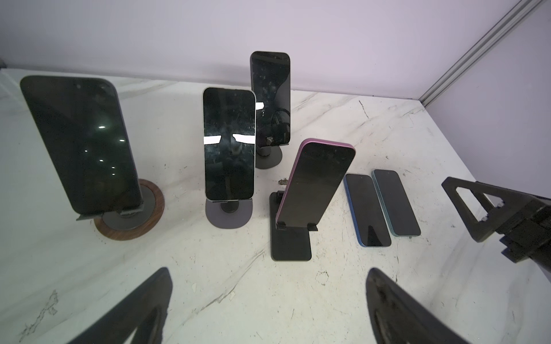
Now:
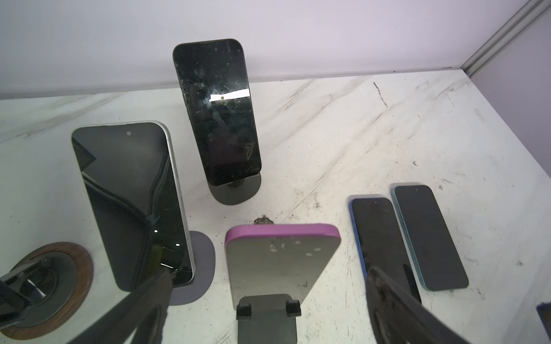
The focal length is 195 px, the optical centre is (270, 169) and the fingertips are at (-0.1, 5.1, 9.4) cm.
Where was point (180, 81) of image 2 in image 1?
[252, 73]
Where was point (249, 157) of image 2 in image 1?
[288, 131]
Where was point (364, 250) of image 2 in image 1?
[354, 206]
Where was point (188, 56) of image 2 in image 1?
[259, 59]
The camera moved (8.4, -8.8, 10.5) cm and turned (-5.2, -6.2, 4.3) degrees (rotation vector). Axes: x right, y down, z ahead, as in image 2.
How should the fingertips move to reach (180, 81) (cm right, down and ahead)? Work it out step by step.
Same point in image 1: (252, 73)
Lens distortion: small
Without the rotation = (252, 73) rotated by (5.2, 6.2, -4.3) degrees = (265, 52)
Parallax in x = 265 − 180 = 85 px
Pixels from centre = 265 − 270 = -5 px
Depth = (focal length × move right − pixels from centre × move ahead) ÷ parallax = (195 × 8.4 − (-5) × 10.5) ÷ 85 = (1638 − (-52.5)) ÷ 85 = 1690.5 ÷ 85 = 19.9 cm
Right of the camera ≈ -9.2 cm
Down from the camera ≈ -8.4 cm
From the fingertips = (right, down, depth) − fingertips = (-9.2, -8.4, 19.9) − (-0.1, 5.1, 9.4) = (-9.1, -13.5, 10.5) cm
Between the fingers? no
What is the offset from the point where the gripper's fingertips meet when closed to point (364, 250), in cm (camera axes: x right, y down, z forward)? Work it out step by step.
Same point in image 1: (354, 206)
Lens distortion: small
Without the rotation = (354, 206) rotated by (5.2, 6.2, -4.3) degrees = (381, 182)
Parallax in y = 182 − 250 = -68 px
Pixels from centre = 182 − 169 = 13 px
Depth = (focal length × move down − pixels from centre × move ahead) ÷ parallax = (195 × (-8.8) − 13 × 10.5) ÷ (-68) = (-1716 − 136.5) ÷ (-68) = -1852.5 ÷ (-68) = 27.2 cm
Right of the camera ≈ 13.2 cm
Down from the camera ≈ 10.6 cm
From the fingertips = (right, down, depth) − fingertips = (13.2, 10.6, 27.2) − (-0.1, 5.1, 9.4) = (13.3, 5.5, 17.8) cm
Between the fingers? no
